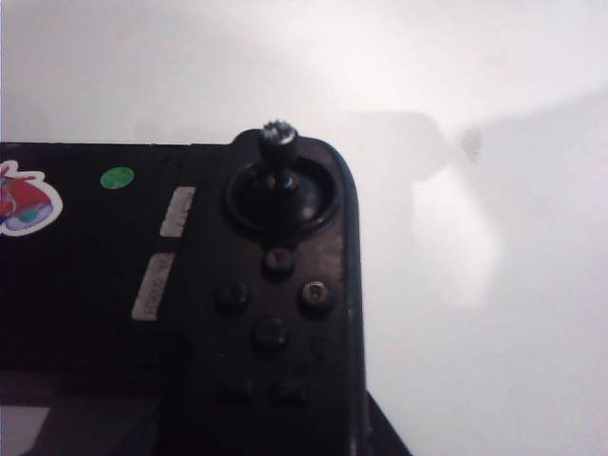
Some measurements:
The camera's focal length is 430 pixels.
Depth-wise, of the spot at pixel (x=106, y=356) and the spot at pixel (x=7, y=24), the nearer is the spot at pixel (x=106, y=356).
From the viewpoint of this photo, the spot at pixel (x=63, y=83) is 196 millimeters away.
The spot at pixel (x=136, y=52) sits 208 millimeters from the camera.
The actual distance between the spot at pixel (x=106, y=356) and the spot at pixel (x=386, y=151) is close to 120 millimeters.
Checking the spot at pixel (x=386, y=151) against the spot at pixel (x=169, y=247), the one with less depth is the spot at pixel (x=169, y=247).
